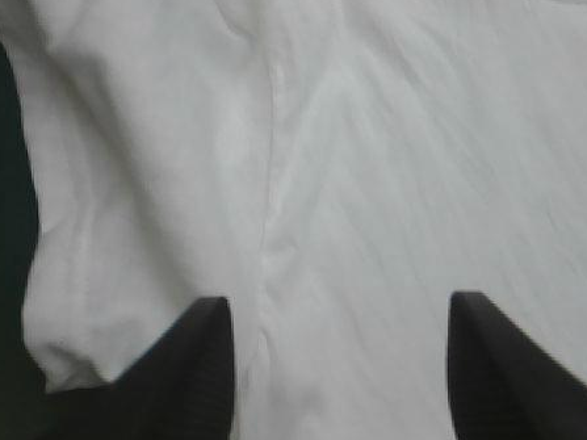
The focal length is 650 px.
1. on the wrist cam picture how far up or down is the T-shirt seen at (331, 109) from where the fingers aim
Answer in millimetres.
1 mm up
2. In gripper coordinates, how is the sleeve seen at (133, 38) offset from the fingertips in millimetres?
68 mm to the left, 36 mm up, 117 mm forward
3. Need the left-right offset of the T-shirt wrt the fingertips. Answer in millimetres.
2 mm to the left
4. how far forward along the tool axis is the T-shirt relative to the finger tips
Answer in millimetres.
156 mm
